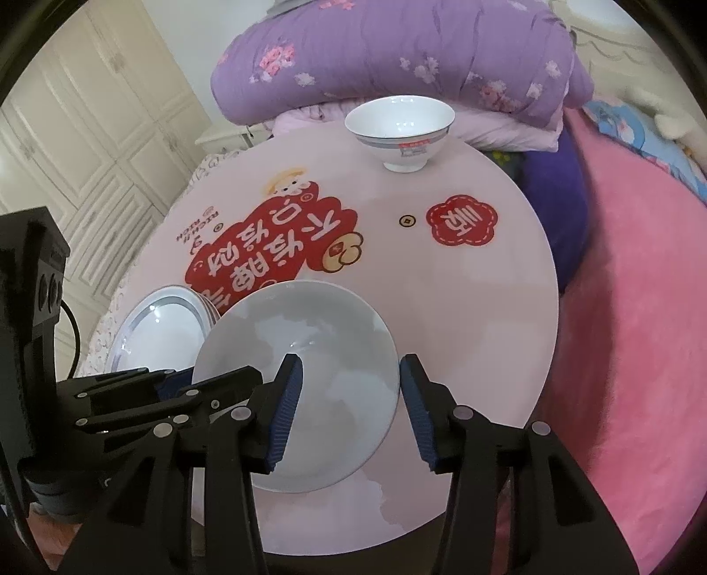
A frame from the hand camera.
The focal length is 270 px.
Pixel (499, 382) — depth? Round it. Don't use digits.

seventeen centimetres

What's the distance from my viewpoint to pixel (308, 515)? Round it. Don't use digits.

fifteen centimetres

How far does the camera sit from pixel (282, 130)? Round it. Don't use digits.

sixty-six centimetres

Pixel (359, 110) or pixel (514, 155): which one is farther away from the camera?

pixel (514, 155)

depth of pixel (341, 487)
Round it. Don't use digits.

sixteen centimetres

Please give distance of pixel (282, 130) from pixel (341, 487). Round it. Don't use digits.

eighty centimetres

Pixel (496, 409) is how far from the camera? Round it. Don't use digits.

sixteen centimetres

